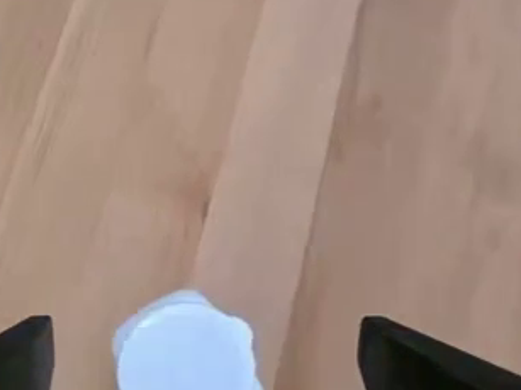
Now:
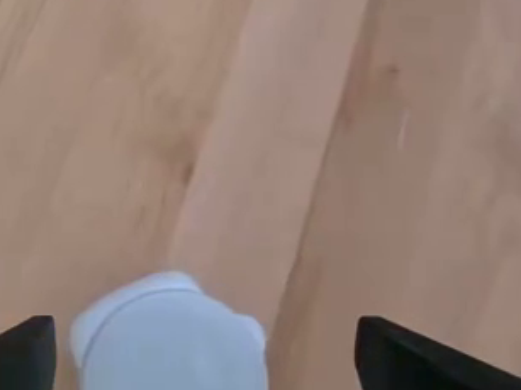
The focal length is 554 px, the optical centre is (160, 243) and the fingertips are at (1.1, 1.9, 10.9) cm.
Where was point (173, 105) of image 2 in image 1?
[191, 151]
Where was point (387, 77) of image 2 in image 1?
[371, 109]
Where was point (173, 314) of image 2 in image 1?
[184, 318]
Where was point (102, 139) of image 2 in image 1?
[133, 185]
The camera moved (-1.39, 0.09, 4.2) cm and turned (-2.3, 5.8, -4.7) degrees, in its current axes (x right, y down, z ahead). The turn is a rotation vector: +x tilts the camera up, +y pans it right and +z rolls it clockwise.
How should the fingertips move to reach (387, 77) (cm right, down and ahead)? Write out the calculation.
In image 1: (371, 109)
Lens distortion: small
With the camera's turn undone = (371, 109) rotated by (2.3, -5.8, 4.7) degrees = (321, 105)
Shift in x = 321 - 387 = -66 px
Pixels from centre = 321 - 160 = 161 px
Depth = (focal length · move right - pixels from centre · move ahead) / shift = (554 · (-1.39) - 161 · 4.2) / (-66) = (-770.06 - 676.2) / (-66) = -1446.26 / (-66) = 21.9 cm
Right of the camera = (x - centre x) · depth / focal length = (387 - 160) · 21.9 / 554 = 9.0 cm
Down from the camera = (y - centre y) · depth / focal length = (77 - 243) · 21.9 / 554 = -6.6 cm
Offset = (right, down, depth) - fingertips = (9.0, -6.6, 21.9) - (1.1, 1.9, 10.9) = (7.9, -8.5, 11.0) cm
Between the fingers? no
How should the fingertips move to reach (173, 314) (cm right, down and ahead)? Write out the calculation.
In image 1: (184, 318)
Lens distortion: small
With the camera's turn undone = (184, 318) rotated by (2.3, -5.8, 4.7) degrees = (123, 295)
Shift in x = 123 - 173 = -50 px
Pixels from centre = 123 - 160 = -37 px
Depth = (focal length · move right - pixels from centre · move ahead) / shift = (554 · (-1.39) - (-37) · 4.2) / (-50) = (-770.06 - (-155.4)) / (-50) = -614.66 / (-50) = 12.3 cm
Right of the camera = (x - centre x) · depth / focal length = (173 - 160) · 12.3 / 554 = 0.3 cm
Down from the camera = (y - centre y) · depth / focal length = (314 - 243) · 12.3 / 554 = 1.6 cm
Offset = (right, down, depth) - fingertips = (0.3, 1.6, 12.3) - (1.1, 1.9, 10.9) = (-0.8, -0.3, 1.4) cm
Between the fingers? maybe
